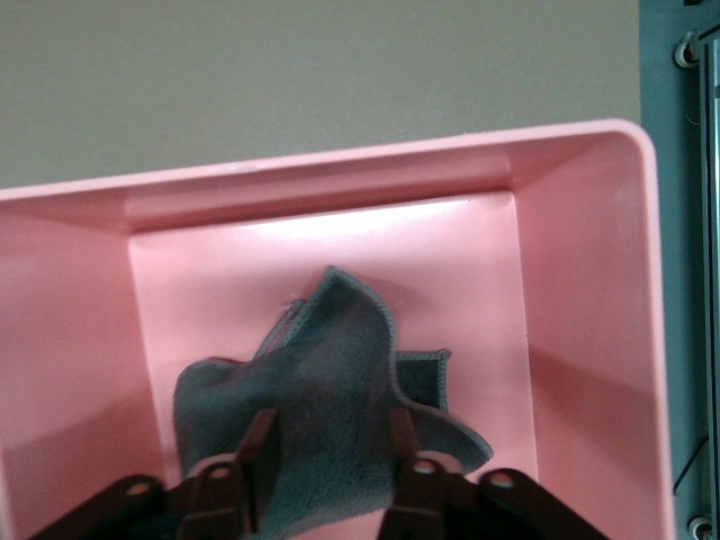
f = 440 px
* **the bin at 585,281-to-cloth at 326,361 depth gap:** 3.0 cm
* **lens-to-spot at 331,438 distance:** 18.9 cm
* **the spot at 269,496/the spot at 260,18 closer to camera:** the spot at 269,496
